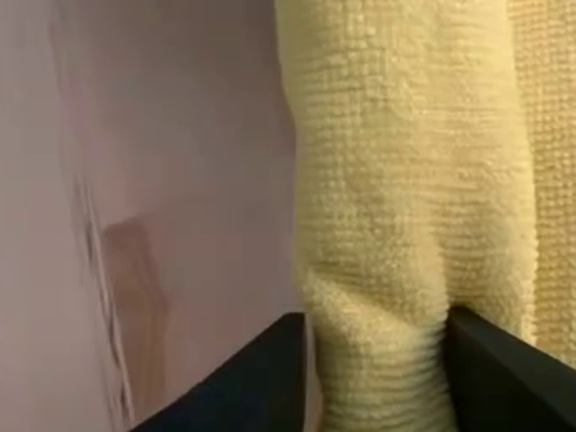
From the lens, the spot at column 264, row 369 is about 0.077 m away.
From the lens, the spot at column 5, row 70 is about 0.136 m away.
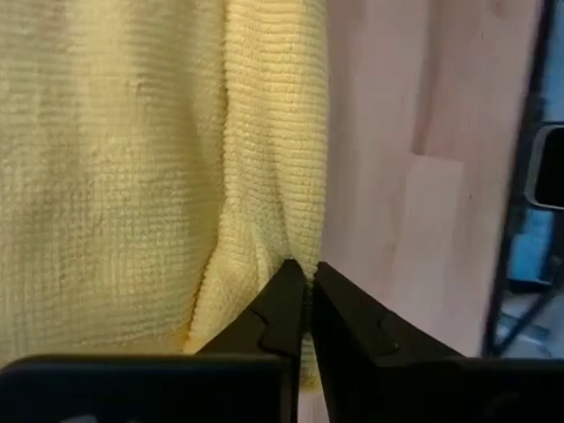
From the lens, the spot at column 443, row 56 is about 0.153 m away.
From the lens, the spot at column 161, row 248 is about 0.099 m away.
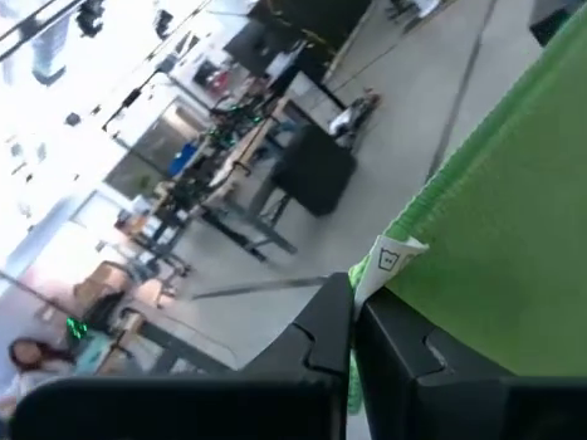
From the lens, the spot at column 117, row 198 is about 4.430 m away.
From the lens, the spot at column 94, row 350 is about 3.685 m away.
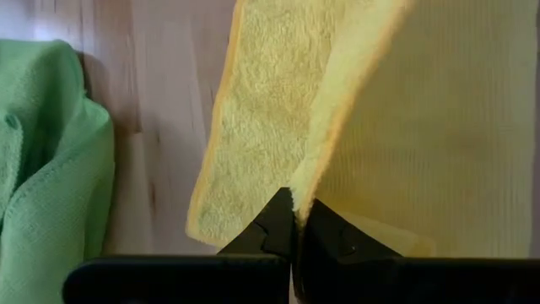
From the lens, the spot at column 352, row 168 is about 0.129 m away.
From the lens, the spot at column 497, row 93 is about 0.118 m away.
